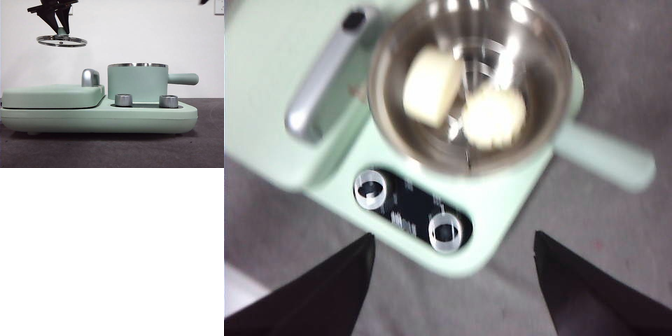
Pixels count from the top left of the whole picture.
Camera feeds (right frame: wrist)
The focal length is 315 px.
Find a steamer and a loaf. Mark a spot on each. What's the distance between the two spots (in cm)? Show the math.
Steamer: at (470, 150), depth ≈ 26.3 cm
Loaf: at (432, 85), depth ≈ 26.0 cm
Difference across the image ≈ 6.2 cm
Depth difference = 26.3 − 26.0 = 0.3 cm
Distance = √(difference across the image² + depth difference²) = √(6.2² + 0.3²) = 6.2 cm
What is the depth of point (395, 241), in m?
0.327
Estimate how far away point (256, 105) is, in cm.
30.9
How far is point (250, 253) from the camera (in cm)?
38.9
